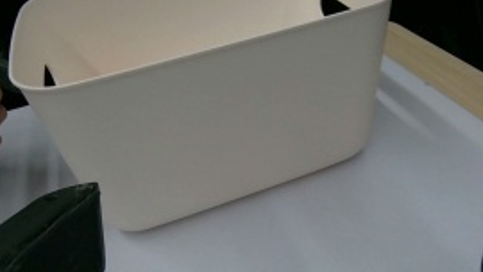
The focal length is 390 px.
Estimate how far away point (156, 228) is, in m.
0.328
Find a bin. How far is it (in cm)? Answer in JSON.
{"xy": [194, 63], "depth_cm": 23.0}
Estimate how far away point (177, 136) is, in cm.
26.1
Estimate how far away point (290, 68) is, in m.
0.260
